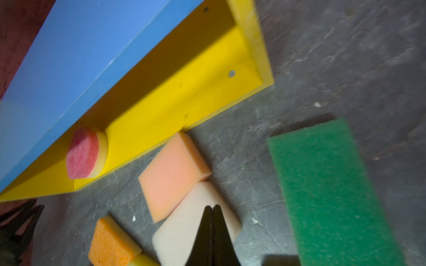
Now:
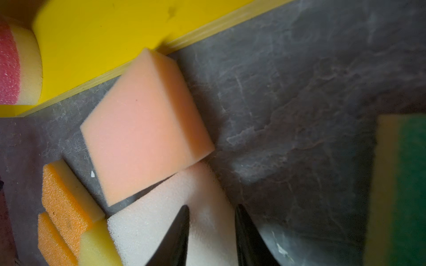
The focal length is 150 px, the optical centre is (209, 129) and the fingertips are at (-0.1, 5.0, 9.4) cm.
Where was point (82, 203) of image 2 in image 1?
[126, 242]
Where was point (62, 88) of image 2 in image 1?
[120, 161]
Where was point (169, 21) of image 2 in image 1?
[185, 119]
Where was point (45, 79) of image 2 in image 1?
[108, 158]
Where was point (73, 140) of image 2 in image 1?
[120, 196]
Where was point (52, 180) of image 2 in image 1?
[103, 230]
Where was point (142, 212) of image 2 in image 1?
[175, 218]
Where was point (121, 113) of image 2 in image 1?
[164, 162]
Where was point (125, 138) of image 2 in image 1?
[166, 174]
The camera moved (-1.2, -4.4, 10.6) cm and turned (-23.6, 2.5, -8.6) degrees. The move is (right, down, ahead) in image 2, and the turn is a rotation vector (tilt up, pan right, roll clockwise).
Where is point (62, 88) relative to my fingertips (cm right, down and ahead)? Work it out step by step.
In image 1: (120, 161)
Lens distortion: small
Corrected for the turn = (120, 161) rotated by (23.6, -2.5, 8.6) degrees = (110, 84)
Parallax in x = 110 - 62 = 48 px
Pixels from centre = 110 - 209 = -99 px
Depth = (focal length * move right - pixels from centre * move ahead) / parallax = (150 * (-1.2) - (-99) * 10.6) / 48 = (-180 - (-1049.4)) / 48 = 869.4 / 48 = 18.1 cm
Right of the camera ~ -17.8 cm
Down from the camera ~ -4.6 cm
From the fingertips = (right, down, depth) - fingertips = (-17.8, -4.6, 18.1) - (-0.1, 5.0, 9.4) = (-17.7, -9.6, 8.7) cm
Would the fingertips close on that exact spot? no
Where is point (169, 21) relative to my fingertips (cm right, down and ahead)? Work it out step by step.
In image 1: (185, 119)
Lens distortion: small, but non-square pixels can throw off triangulation
Depth ~ 10.0 cm
Right of the camera ~ -2.7 cm
Down from the camera ~ -6.7 cm
From the fingertips = (right, down, depth) - fingertips = (-2.7, -6.7, 10.0) - (-0.1, 5.0, 9.4) = (-2.6, -11.7, 0.6) cm
Would the fingertips close on that exact spot? no
